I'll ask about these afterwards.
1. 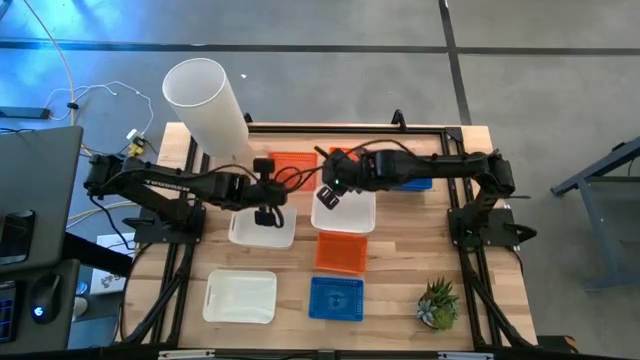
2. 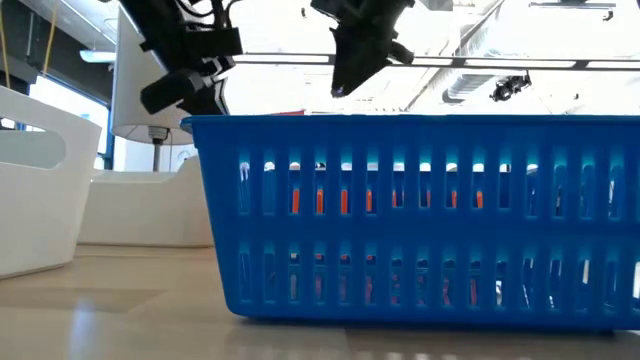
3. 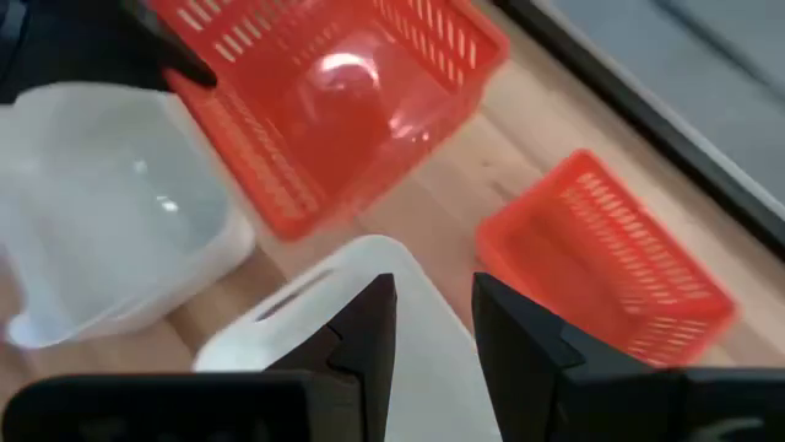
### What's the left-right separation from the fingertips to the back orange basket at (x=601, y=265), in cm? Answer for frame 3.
right by 15.5 cm

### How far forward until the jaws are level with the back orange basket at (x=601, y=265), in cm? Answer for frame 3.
19.7 cm

